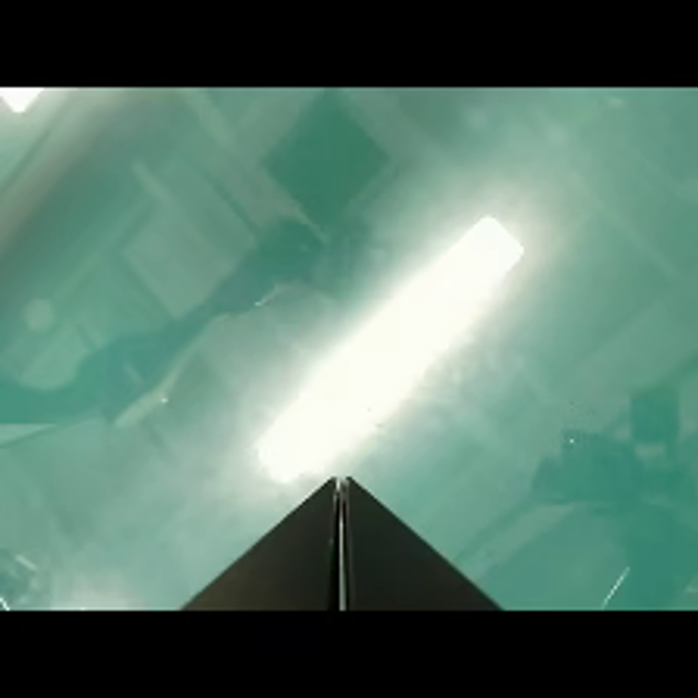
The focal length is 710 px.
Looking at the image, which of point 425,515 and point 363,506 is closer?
point 363,506

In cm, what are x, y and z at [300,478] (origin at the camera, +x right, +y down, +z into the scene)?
(-0.2, 5.4, 42.4)

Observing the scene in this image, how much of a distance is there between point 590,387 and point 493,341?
5.4 centimetres

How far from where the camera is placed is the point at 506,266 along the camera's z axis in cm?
38.3

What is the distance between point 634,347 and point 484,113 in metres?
0.148

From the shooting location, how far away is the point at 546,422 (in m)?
0.372

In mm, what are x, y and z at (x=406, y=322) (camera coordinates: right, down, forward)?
(58, -37, 405)

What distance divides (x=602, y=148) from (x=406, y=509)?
21.5 centimetres

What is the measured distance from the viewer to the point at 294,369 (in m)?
0.429

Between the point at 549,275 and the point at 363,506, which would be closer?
the point at 363,506

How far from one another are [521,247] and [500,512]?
0.141 metres

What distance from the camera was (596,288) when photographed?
362mm

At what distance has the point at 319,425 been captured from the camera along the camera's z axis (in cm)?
42.4

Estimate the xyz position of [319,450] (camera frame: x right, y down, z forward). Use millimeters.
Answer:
(9, 37, 424)

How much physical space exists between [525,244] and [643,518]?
0.498 ft

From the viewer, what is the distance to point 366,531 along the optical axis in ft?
0.439

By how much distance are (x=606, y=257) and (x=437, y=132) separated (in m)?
0.115

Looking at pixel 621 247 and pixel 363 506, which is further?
pixel 621 247

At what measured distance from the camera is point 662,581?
35.2cm

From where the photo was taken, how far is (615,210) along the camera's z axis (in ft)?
1.180

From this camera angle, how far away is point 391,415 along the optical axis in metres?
0.407
